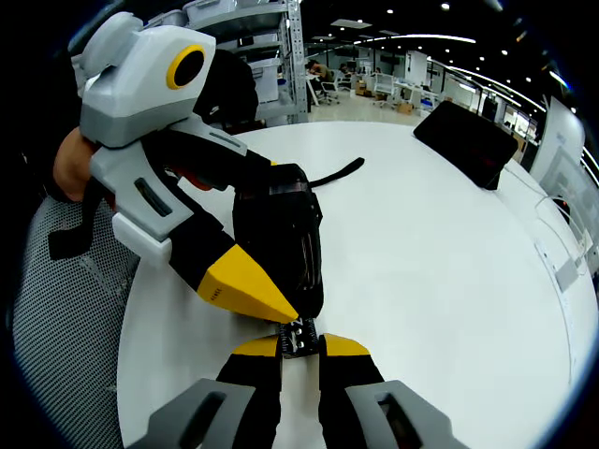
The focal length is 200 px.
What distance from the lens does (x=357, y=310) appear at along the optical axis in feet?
0.454

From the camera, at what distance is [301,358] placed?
0.388 feet

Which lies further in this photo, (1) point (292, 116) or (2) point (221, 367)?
(1) point (292, 116)

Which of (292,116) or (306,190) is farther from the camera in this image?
(292,116)

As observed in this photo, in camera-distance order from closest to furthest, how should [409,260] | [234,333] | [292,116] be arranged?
1. [234,333]
2. [409,260]
3. [292,116]

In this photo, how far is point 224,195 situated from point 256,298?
8.34 inches

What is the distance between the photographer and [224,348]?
0.405ft

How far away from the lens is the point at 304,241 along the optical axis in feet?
0.310

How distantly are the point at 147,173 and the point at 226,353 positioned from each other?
0.128 metres

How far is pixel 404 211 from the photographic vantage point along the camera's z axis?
7.90 inches

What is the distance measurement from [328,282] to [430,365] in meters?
0.109

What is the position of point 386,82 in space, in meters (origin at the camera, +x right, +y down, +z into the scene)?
(1.711, -3.161, 2.851)

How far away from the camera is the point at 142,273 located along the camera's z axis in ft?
0.561

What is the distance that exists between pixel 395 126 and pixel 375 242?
397mm

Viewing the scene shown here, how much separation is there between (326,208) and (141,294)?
22.5 cm

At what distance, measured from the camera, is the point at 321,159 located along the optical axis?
0.290 metres

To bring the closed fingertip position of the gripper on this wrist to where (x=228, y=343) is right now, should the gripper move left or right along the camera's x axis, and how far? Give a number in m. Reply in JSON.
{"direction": "left", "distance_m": 0.059}

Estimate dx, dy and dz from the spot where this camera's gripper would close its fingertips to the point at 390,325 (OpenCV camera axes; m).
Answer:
(0.062, 0.004, 0.001)

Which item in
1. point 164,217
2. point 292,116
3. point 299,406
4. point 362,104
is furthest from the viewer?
point 362,104

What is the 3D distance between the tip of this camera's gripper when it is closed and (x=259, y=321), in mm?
39

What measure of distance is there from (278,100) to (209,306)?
1.256 m

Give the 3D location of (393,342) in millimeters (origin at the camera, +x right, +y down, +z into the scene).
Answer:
(66, 76, 118)

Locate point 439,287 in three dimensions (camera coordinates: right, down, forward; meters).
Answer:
(0.120, 0.044, 0.140)

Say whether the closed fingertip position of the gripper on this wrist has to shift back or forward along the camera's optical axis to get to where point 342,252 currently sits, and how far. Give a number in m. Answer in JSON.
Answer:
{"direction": "forward", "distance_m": 0.049}

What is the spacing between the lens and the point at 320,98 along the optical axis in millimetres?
3159

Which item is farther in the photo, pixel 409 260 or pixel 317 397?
pixel 409 260

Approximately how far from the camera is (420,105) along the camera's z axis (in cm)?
274.6
